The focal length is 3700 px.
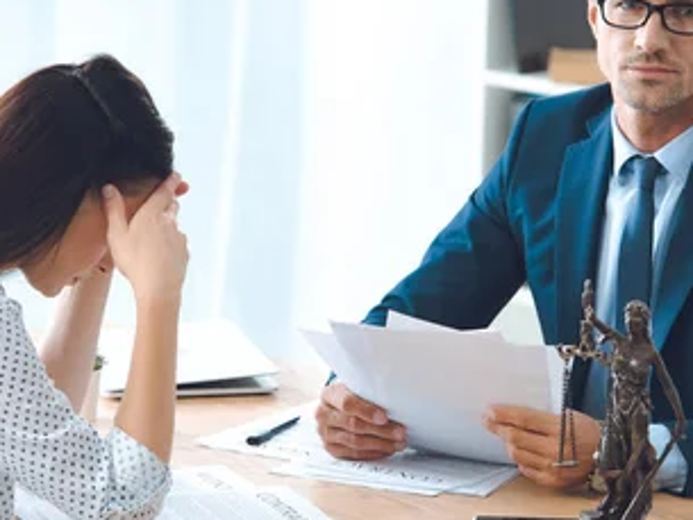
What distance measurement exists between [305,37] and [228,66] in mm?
281

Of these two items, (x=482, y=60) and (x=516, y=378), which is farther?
(x=482, y=60)

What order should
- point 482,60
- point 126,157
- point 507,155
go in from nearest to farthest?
1. point 126,157
2. point 507,155
3. point 482,60

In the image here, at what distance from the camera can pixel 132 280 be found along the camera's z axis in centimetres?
353

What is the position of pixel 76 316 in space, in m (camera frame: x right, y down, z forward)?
(-0.28, 0.06, 3.87)

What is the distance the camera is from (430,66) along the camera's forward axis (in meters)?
7.37

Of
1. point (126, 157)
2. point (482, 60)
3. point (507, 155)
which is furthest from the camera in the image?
point (482, 60)

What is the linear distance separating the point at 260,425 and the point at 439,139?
11.0ft

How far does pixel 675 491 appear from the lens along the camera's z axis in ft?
12.0

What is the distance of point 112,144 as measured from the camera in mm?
3533

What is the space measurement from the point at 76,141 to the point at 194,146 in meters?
3.68

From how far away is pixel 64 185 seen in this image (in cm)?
348

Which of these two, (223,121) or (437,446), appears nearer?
(437,446)

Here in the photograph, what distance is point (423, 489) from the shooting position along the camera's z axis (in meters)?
3.68

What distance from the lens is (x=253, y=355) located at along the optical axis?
14.5ft

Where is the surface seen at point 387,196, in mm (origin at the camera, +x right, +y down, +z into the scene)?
(83, -129, 7514)

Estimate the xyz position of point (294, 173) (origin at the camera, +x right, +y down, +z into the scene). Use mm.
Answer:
(-105, -174, 7461)

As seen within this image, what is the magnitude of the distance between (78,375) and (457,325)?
68cm

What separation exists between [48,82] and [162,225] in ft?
0.61

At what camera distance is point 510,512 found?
358cm

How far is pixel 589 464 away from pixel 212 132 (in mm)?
3631

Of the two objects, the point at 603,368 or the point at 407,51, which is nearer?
the point at 603,368

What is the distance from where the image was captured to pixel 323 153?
7.55m
